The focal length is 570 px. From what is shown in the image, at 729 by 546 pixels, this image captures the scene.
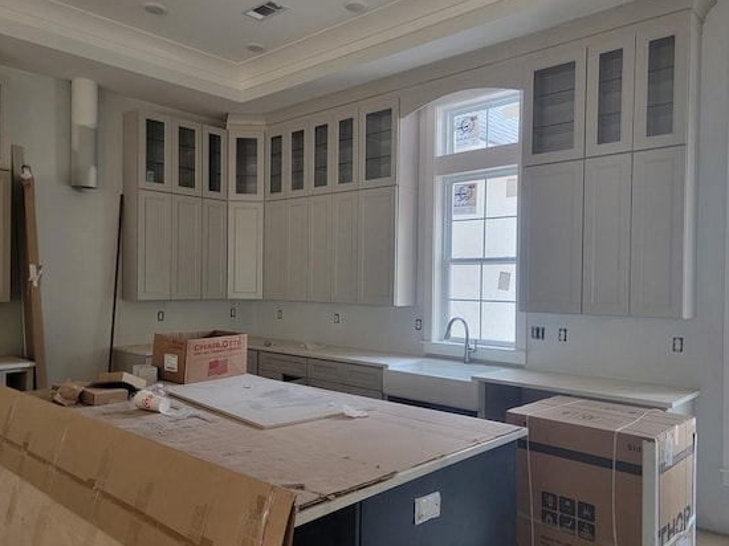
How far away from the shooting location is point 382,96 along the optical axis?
4684 mm

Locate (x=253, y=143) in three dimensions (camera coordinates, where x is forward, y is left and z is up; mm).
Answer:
(5663, 1100, 1281)

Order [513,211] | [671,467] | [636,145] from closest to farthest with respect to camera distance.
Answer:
[671,467]
[636,145]
[513,211]

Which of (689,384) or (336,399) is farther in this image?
(689,384)

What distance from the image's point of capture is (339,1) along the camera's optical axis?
3.87m

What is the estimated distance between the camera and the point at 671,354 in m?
3.47

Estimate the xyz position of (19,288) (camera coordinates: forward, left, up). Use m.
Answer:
(4.38, 2.70, -0.12)

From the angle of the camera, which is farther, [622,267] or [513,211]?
[513,211]

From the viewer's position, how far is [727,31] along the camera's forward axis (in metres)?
3.32

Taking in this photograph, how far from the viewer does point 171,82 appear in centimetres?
476

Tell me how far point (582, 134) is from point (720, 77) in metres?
0.78

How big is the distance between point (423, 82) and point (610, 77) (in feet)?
4.61

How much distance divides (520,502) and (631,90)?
2.38m

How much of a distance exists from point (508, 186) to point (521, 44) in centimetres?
99

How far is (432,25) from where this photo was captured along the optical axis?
3905 millimetres

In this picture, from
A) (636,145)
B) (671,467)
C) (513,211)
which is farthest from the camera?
(513,211)

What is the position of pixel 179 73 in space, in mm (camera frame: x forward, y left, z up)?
(4768, 1549, 1669)

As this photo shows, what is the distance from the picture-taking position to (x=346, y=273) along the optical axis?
4.92 metres

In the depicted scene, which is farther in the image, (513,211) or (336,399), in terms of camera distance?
(513,211)

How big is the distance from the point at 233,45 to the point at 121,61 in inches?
34.6

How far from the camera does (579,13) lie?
3487 mm

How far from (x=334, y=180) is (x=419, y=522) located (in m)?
3.64

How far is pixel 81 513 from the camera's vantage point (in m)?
1.69
